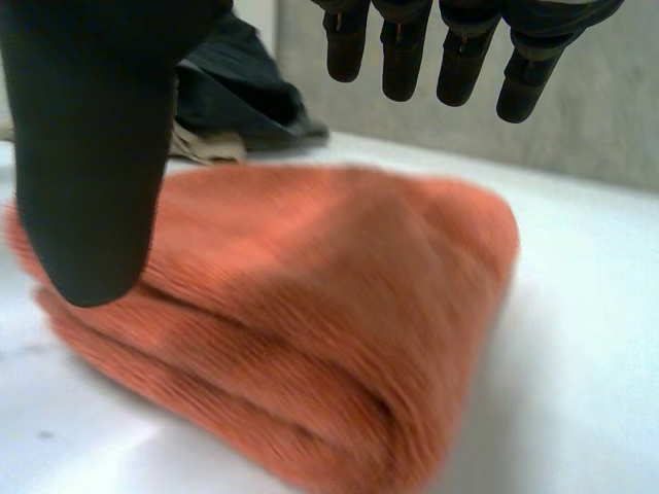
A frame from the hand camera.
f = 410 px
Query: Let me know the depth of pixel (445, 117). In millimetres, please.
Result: 701
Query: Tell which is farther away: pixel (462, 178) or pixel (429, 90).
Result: pixel (429, 90)
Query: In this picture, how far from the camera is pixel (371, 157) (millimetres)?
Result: 660
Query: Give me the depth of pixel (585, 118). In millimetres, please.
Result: 574
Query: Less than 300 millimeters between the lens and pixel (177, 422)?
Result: Yes.
